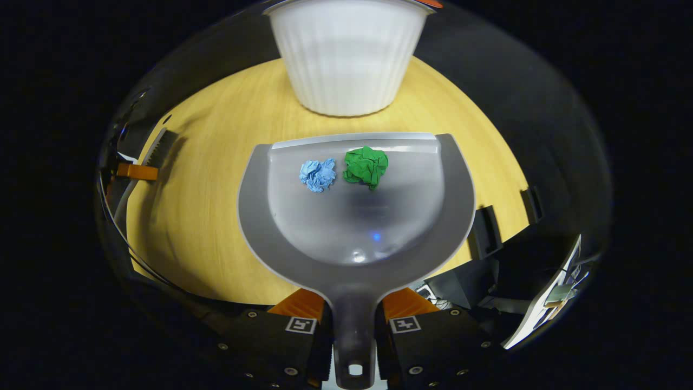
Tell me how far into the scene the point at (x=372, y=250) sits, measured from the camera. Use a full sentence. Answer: The point at (x=372, y=250) lies at roughly 14.3 cm from the camera.
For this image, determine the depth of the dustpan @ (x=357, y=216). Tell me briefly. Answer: The depth at the dustpan @ (x=357, y=216) is 15.5 cm.
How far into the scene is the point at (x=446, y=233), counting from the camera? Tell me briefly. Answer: The depth at the point at (x=446, y=233) is 11.9 cm.
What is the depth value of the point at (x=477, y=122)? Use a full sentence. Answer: Relative to the camera, the point at (x=477, y=122) sits at a depth of 19.1 cm.
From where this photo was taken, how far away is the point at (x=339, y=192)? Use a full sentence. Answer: The point at (x=339, y=192) lies at roughly 16.2 cm from the camera.
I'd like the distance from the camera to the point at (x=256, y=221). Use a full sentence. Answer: From the viewpoint of this photo, the point at (x=256, y=221) is 13.5 cm away.
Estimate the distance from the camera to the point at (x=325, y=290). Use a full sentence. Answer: The range from the camera to the point at (x=325, y=290) is 10.3 cm.
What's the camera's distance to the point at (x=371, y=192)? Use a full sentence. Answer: In this image, the depth of the point at (x=371, y=192) is roughly 15.9 cm.
